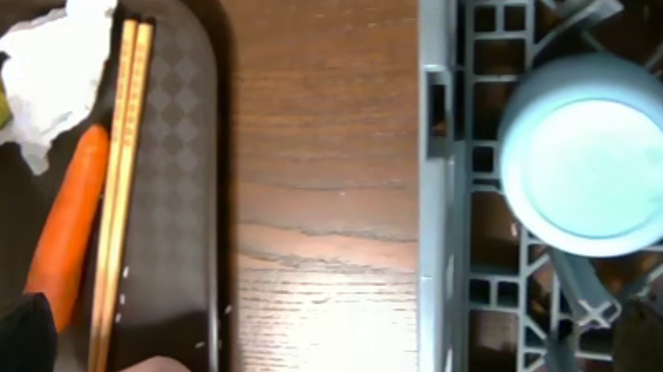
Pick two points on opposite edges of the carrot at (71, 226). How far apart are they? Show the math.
Actual size ≈ 2.6 cm
Opposite edges: (47, 220), (89, 231)
Apparent size = √((89 − 47)² + (231 − 220)²) = 43 px
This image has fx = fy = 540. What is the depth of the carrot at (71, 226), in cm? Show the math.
Distance from the camera = focal length × actual size / apparent size = 540 × 2.6 / 43 = 32.7 cm
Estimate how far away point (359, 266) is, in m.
0.299
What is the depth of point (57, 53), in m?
0.300
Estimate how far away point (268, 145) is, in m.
0.304
